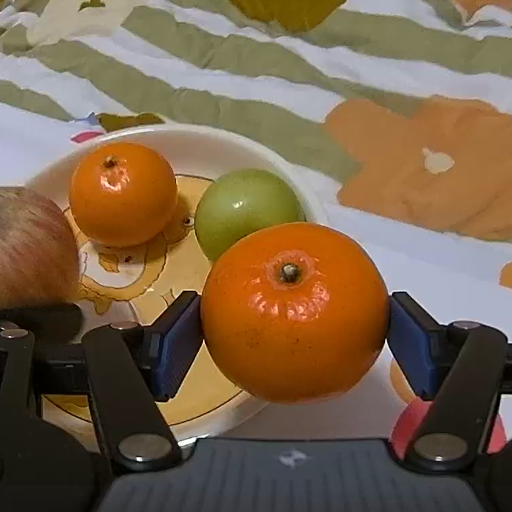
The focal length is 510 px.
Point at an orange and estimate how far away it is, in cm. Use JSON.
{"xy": [292, 301], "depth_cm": 11.8}
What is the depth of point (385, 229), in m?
0.30
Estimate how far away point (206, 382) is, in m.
0.22
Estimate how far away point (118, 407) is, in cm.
6.7
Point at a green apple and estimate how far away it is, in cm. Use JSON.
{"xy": [243, 201], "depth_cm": 23.6}
